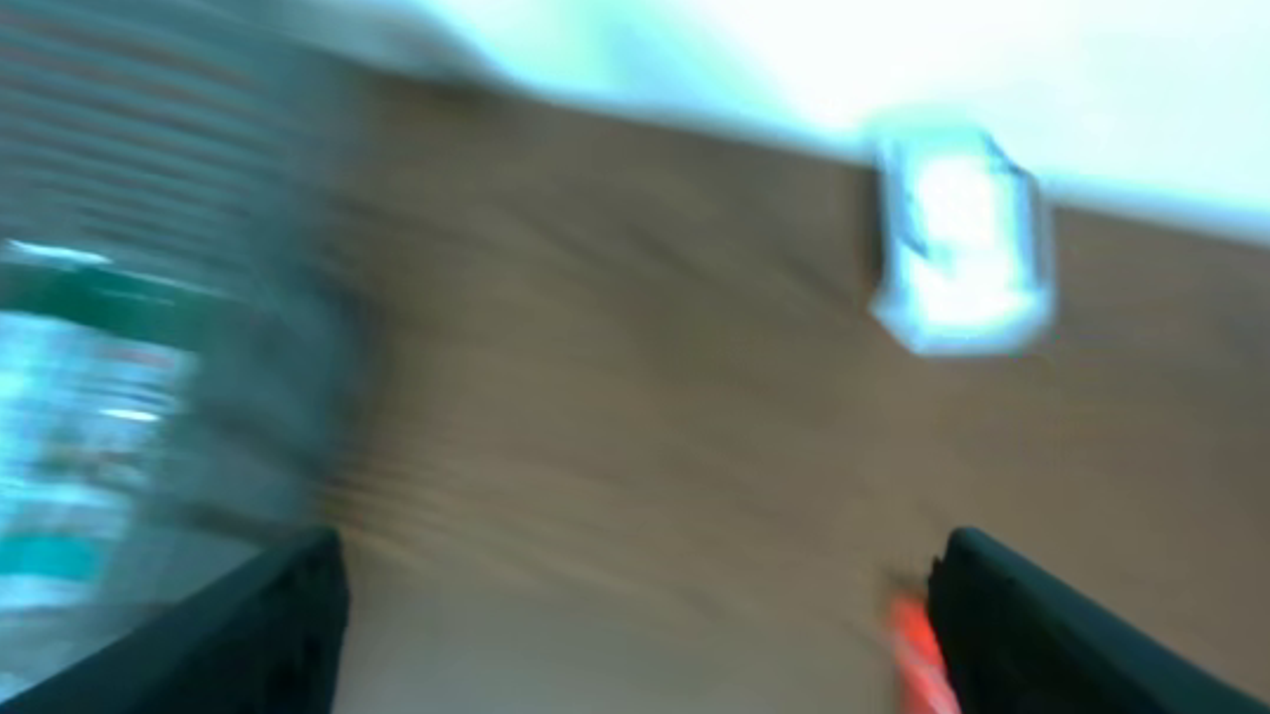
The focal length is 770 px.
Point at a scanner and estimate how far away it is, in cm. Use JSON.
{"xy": [957, 239], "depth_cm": 49.4}
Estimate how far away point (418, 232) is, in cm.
53.5
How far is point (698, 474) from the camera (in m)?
0.490
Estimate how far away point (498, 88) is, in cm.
58.6
